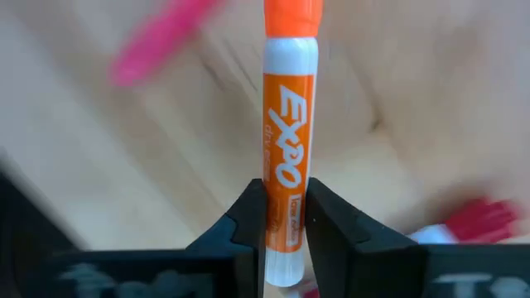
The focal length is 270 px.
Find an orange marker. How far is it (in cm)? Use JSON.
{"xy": [289, 141], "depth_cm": 8.2}
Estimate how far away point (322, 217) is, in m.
0.079
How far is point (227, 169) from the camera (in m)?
0.137
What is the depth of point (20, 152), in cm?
15.4
